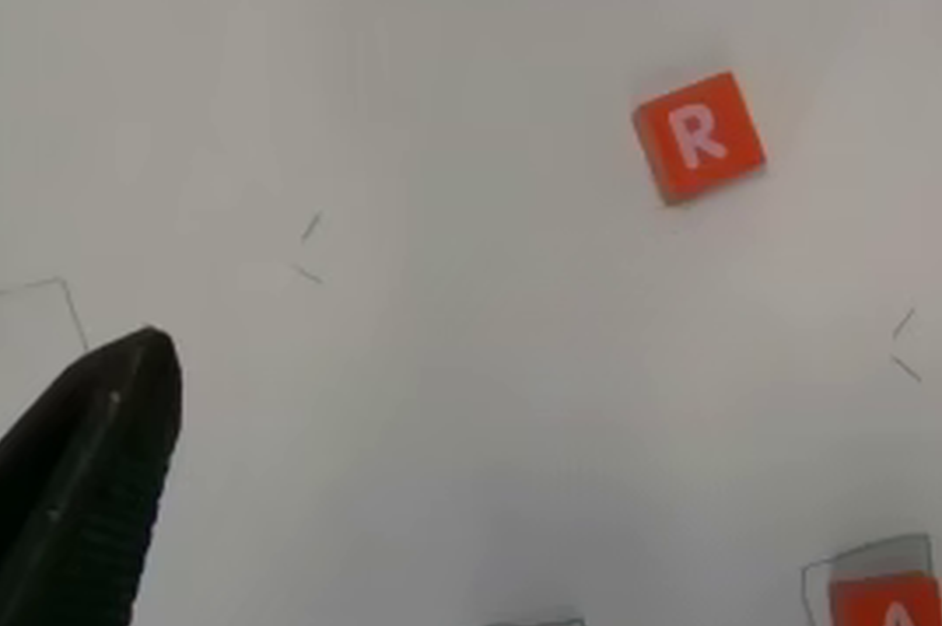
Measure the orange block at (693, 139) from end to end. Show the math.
Actual size ≈ 3.1 cm
Opposite edges: (650, 157), (748, 118)
Size in pixels = √((748 − 650)² + (157 − 118)²) = 105 px
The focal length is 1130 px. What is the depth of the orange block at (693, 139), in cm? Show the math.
Depth = focal length × actual size ÷ size in pixels = 1130 × 3.1 ÷ 105 = 33.4 cm
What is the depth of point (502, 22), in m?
0.341
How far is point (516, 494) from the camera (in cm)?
34.5
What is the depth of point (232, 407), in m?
0.338
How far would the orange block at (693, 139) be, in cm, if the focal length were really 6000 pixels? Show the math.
Depth = focal length × actual size ÷ size in pixels = 6000 × 3.1 ÷ 105 = 177.1 cm
